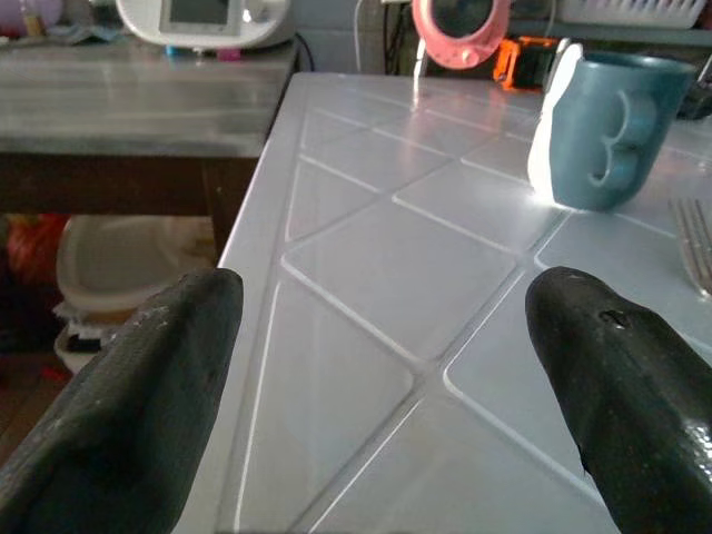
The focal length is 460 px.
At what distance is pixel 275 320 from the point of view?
19.7cm

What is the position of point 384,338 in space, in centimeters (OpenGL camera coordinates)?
(1.1, -3.2, -19.2)

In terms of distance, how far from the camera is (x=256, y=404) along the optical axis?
0.519 ft

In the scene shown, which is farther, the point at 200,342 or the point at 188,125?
the point at 188,125

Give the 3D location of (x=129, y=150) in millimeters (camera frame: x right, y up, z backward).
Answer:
(-208, 102, -408)

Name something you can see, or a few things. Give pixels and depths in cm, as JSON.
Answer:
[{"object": "mug", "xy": [606, 127], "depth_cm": 26.4}]

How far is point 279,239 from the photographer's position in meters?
0.26

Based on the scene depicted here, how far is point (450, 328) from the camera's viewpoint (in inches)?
7.86

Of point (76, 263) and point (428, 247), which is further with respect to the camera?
point (76, 263)

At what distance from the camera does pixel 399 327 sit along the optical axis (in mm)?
198

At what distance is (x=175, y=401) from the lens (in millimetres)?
66

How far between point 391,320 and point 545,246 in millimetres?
121

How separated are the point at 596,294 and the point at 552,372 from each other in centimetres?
1.9

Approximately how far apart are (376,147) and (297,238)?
17.6 centimetres

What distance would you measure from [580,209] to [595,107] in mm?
69

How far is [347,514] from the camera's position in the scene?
0.420ft

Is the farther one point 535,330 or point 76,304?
point 76,304

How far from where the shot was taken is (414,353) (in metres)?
0.19
